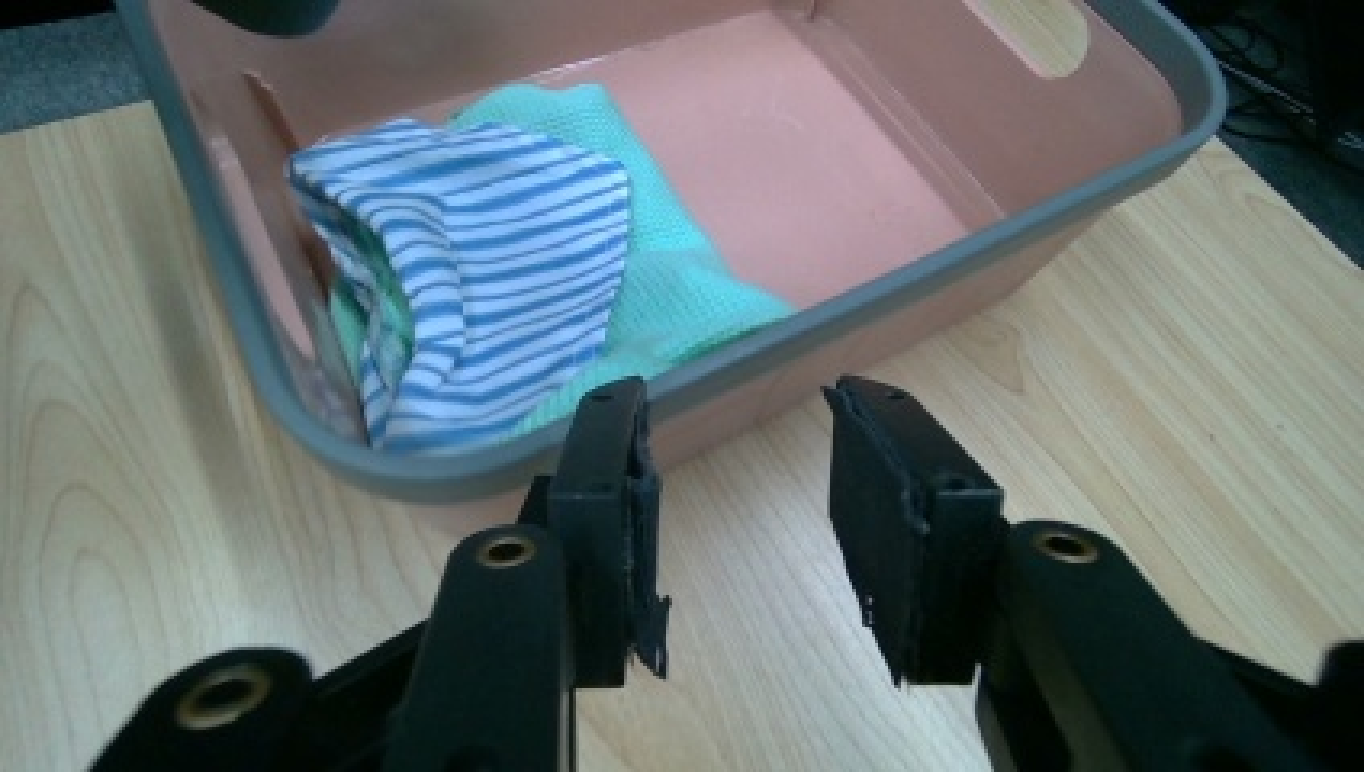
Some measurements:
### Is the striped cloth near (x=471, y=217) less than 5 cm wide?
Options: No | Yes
No

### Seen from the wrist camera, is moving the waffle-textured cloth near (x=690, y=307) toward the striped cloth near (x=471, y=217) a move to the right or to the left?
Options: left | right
left

